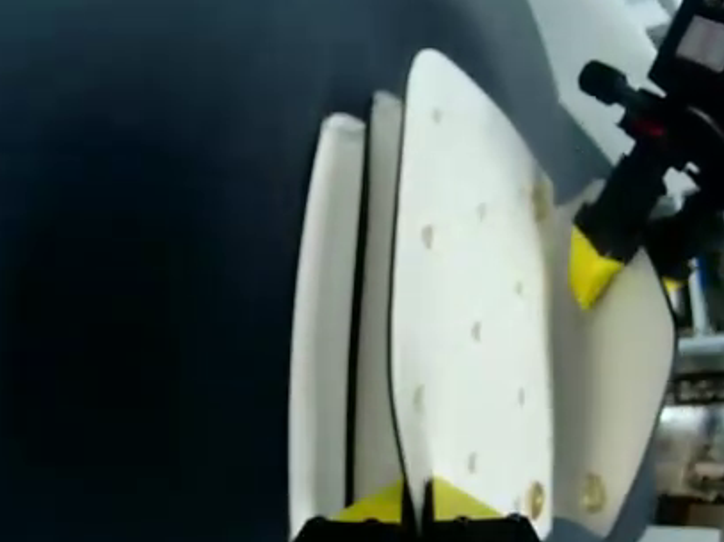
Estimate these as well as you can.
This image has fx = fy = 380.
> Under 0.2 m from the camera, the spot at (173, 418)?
Yes
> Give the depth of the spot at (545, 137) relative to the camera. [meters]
It's roughly 0.323 m from the lens.
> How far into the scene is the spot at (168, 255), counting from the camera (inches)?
4.7 in, roughly.
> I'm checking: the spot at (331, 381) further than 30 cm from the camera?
No
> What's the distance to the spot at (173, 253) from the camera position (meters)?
It's roughly 0.119 m from the lens.
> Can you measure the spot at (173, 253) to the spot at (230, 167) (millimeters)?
About 40 mm.
